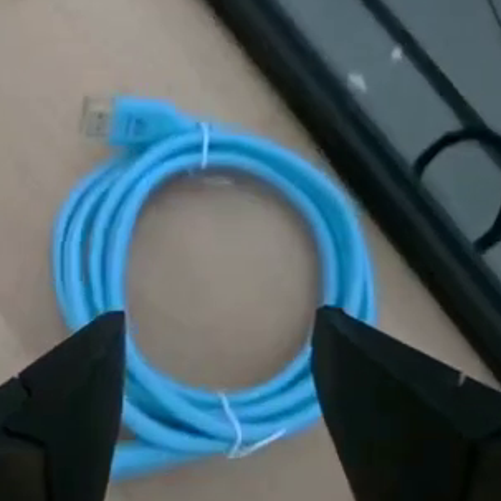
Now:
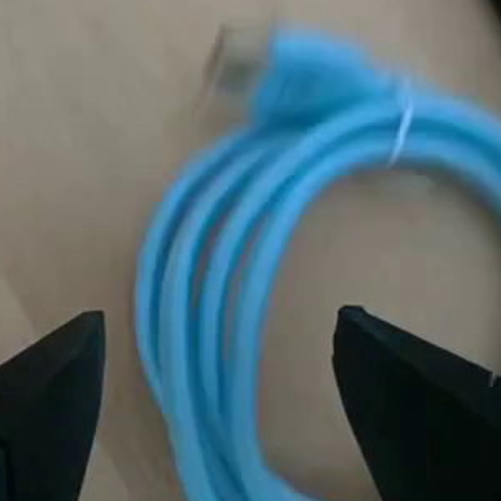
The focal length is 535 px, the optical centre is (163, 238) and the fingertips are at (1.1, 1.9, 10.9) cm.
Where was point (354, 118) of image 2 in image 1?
[172, 143]
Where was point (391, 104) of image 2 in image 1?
[195, 133]
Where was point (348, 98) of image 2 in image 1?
[162, 128]
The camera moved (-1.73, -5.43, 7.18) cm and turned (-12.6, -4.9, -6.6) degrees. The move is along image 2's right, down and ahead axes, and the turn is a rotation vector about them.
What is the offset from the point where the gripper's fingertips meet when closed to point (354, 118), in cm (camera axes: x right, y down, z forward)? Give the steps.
In image 1: (172, 143)
Lens distortion: small
Corrected for the turn = (172, 143) rotated by (12.6, 4.9, 6.6) degrees = (239, 18)
Disparity in x = 239 − 354 = -115 px
Pixels from centre = 239 − 163 = 76 px
Depth = (focal length × move right − pixels from centre × move ahead) / disparity = (535 × (-1.73) − 76 × 7.18) / (-115) = (-925.55 − 545.68) / (-115) = -1471.23 / (-115) = 12.8 cm
Right of the camera = (x − centre x) × depth / focal length = (354 − 163) × 12.8 / 535 = 4.6 cm
Down from the camera = (y − centre y) × depth / focal length = (118 − 238) × 12.8 / 535 = -2.9 cm
Offset = (right, down, depth) − fingertips = (4.6, -2.9, 12.8) − (1.1, 1.9, 10.9) = (3.5, -4.8, 1.9) cm
Would closing now pinch that exact spot? no
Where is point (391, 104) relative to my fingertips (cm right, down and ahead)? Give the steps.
In image 1: (195, 133)
Lens distortion: small
Corrected for the turn = (195, 133) rotated by (12.6, 4.9, 6.6) degrees = (265, 9)
Disparity in x = 265 − 391 = -126 px
Pixels from centre = 265 − 163 = 102 px
Depth = (focal length × move right − pixels from centre × move ahead) / disparity = (535 × (-1.73) − 102 × 7.18) / (-126) = (-925.55 − 732.36) / (-126) = -1657.91 / (-126) = 13.2 cm
Right of the camera = (x − centre x) × depth / focal length = (391 − 163) × 13.2 / 535 = 5.6 cm
Down from the camera = (y − centre y) × depth / focal length = (104 − 238) × 13.2 / 535 = -3.3 cm
Offset = (right, down, depth) − fingertips = (5.6, -3.3, 13.2) − (1.1, 1.9, 10.9) = (4.5, -5.2, 2.3) cm
Would closing now pinch that exact spot? no
